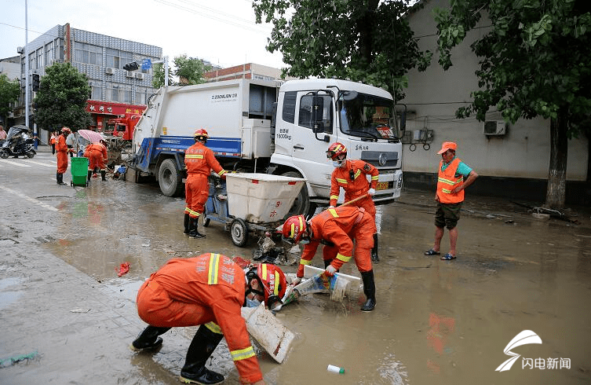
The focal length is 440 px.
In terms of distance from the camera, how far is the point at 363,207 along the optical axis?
5.75m

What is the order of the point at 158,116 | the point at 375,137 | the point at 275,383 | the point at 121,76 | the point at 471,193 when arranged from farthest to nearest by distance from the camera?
the point at 121,76
the point at 471,193
the point at 158,116
the point at 375,137
the point at 275,383

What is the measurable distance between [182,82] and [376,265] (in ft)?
81.0

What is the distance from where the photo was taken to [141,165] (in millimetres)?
11750

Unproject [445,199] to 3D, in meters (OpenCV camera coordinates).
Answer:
(2.04, 0.09, 6.02)

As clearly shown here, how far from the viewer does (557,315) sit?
4238mm

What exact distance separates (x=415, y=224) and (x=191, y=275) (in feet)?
22.4

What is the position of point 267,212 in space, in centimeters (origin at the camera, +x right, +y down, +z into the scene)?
(-39, 28, 616)

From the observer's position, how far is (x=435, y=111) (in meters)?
14.5

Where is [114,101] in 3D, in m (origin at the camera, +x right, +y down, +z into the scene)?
(-15.37, -7.72, 37.69)

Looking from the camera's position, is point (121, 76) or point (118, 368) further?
point (121, 76)

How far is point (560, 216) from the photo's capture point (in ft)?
32.1

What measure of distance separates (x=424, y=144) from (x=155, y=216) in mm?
9691

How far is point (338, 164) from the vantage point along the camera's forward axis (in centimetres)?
556

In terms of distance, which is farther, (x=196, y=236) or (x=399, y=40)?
(x=399, y=40)

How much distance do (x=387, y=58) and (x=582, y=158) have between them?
586 cm

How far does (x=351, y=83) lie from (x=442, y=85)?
7.88 meters

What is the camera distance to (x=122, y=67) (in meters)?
38.0

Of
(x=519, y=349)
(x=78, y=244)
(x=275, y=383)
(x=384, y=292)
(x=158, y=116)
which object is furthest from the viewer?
(x=158, y=116)

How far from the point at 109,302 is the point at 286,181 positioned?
2.83 m

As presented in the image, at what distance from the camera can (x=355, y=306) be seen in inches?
170

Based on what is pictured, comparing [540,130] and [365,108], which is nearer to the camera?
[365,108]

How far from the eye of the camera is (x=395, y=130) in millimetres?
8164
